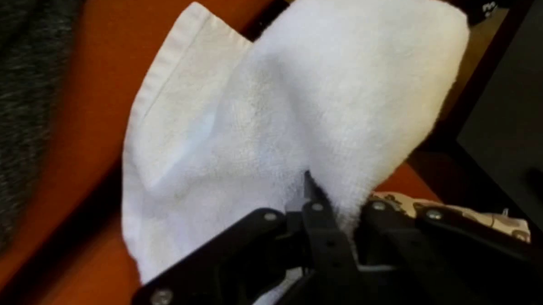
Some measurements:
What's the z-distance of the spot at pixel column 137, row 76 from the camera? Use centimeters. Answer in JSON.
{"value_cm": 21.4}

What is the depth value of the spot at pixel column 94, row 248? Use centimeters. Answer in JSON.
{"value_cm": 22.6}

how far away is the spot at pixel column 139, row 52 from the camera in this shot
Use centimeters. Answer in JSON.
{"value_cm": 21.3}

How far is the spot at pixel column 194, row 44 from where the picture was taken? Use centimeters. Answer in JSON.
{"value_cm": 21.5}

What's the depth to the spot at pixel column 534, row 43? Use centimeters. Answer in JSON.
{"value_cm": 72.2}

